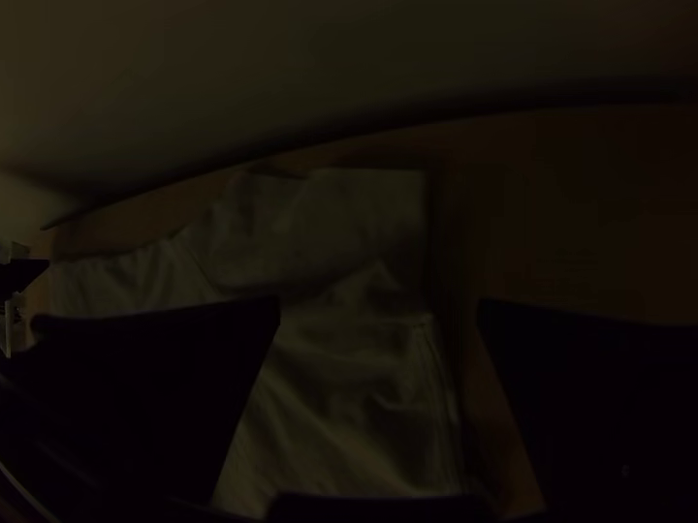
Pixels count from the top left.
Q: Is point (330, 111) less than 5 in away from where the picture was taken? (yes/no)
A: No.
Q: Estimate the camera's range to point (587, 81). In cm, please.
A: 17.8
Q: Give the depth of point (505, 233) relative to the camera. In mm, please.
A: 177
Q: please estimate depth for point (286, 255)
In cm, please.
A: 22.9
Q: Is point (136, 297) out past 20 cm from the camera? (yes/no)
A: Yes.
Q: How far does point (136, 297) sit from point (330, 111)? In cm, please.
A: 26.1
